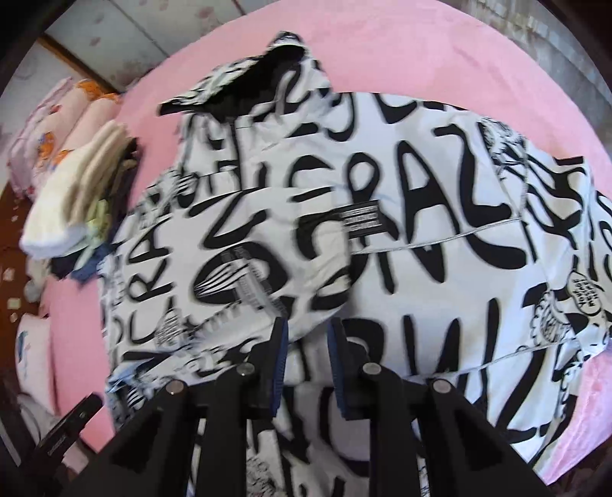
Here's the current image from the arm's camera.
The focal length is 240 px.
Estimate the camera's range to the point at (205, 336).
Roughly 20.3 centimetres
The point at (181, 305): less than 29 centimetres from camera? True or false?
True
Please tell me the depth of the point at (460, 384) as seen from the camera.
Roughly 13.0 centimetres
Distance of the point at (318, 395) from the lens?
Roughly 15.7 centimetres
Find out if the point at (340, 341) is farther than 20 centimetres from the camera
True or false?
False
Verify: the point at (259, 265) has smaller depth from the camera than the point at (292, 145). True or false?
True
